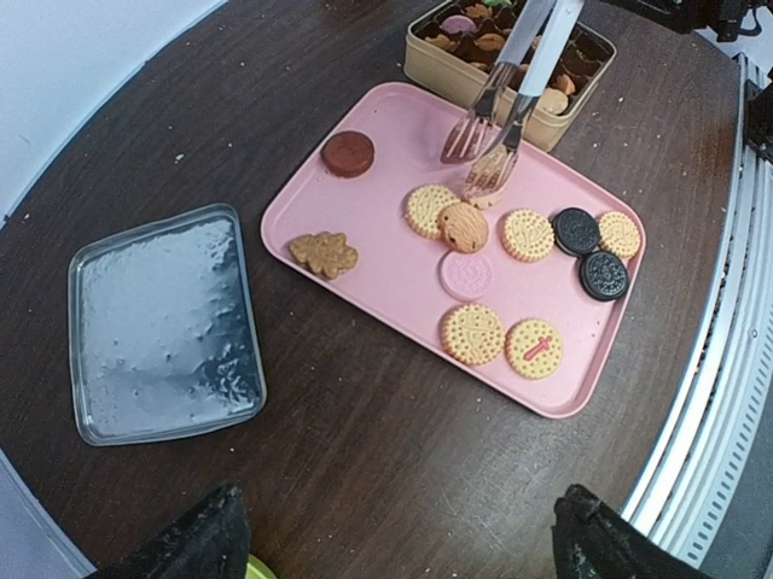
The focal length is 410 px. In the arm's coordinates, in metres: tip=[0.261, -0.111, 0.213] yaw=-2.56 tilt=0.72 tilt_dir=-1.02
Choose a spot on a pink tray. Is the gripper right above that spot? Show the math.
Pink tray: pixel (393, 284)
Where the gripper would land: (392, 452)
Error right in the picture ≈ 0.000 m
Error up in the picture ≈ 0.131 m
Picture right, in the arm's axes = (cos(yaw), sin(yaw)) = (cos(-2.56), sin(-2.56)) = (-0.836, -0.549)
Picture up, in the arm's axes = (-sin(yaw), cos(yaw)) = (0.549, -0.836)
Move = error right × picture right + error up × picture up = 0.000 × (-0.836, -0.549) + 0.131 × (0.549, -0.836) = (0.072, -0.110) m
Goal = tip + move = (0.261, -0.111) + (0.072, -0.110) = (0.333, -0.221) m
Distance to move = √(0.072² + (-0.110)²) = 0.131 m
Lined up (within 0.02 m)? 0.131 ≥ 0.02, so no
